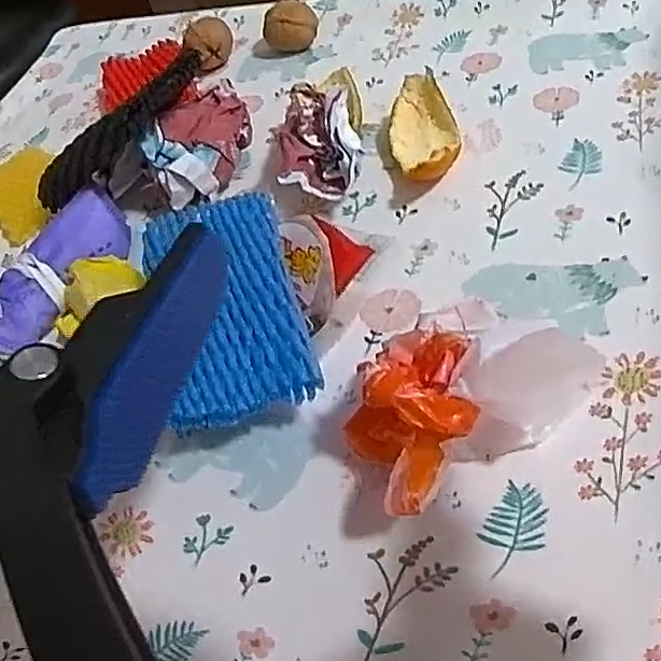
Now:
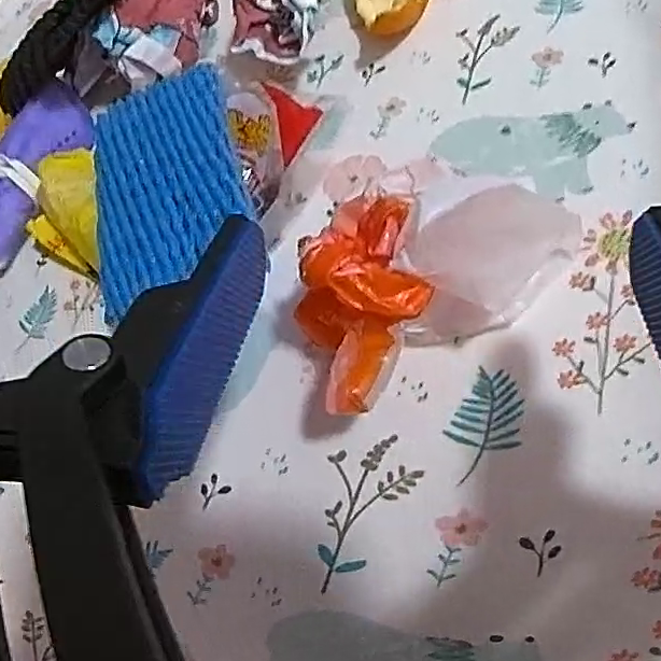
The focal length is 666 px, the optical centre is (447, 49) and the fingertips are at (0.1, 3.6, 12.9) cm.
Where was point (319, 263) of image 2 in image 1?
[383, 387]
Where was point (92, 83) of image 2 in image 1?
[125, 188]
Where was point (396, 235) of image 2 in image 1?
[454, 366]
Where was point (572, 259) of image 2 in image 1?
[591, 392]
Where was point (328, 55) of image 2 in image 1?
[363, 192]
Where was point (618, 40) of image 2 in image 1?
[633, 201]
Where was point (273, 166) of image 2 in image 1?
[325, 295]
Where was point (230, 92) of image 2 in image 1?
[280, 220]
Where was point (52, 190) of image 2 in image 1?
[87, 290]
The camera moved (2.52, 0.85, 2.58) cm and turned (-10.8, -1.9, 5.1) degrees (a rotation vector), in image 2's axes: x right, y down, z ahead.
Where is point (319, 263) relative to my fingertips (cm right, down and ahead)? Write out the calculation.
In image 1: (383, 387)
Lens distortion: large, but it mostly cancels out here
Without the rotation = (383, 387) rotated by (10.8, 1.9, -5.1) degrees = (432, 244)
Disparity in x = 432 - 319 = 113 px
Pixels from centre = 432 - 447 = -15 px
Depth = (focal length · move right - pixels from centre · move ahead) / disparity = (666 · 2.52 - (-15) · 2.58) / 113 = (1678.32 - (-38.7)) / 113 = 1717.02 / 113 = 15.2 cm
Right of the camera ≈ -3.1 cm
Down from the camera ≈ 5.1 cm
From the fingertips = (right, down, depth) - fingertips = (-3.1, 5.1, 15.2) - (0.1, 3.6, 12.9) = (-3.2, 1.5, 2.3) cm
Between the fingers? no
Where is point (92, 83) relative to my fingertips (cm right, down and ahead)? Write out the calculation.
In image 1: (125, 188)
Lens distortion: too large to triangulate
Depth ≈ 28.5 cm
Right of the camera ≈ -17.0 cm
Down from the camera ≈ 1.6 cm
From the fingertips = (right, down, depth) - fingertips = (-17.0, 1.6, 28.5) - (0.1, 3.6, 12.9) = (-17.1, -2.0, 15.6) cm
Between the fingers? no
